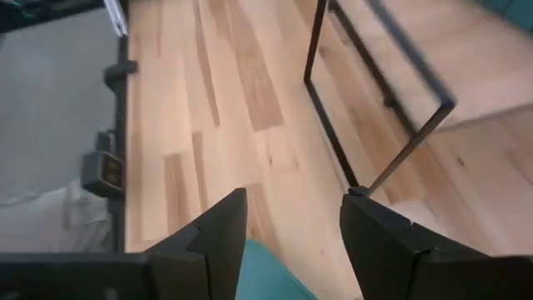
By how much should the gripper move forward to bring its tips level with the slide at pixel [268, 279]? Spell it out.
one hundred ten millimetres
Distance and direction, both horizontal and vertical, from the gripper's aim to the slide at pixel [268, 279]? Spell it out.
left: nine millimetres and down: one hundred fifty-seven millimetres
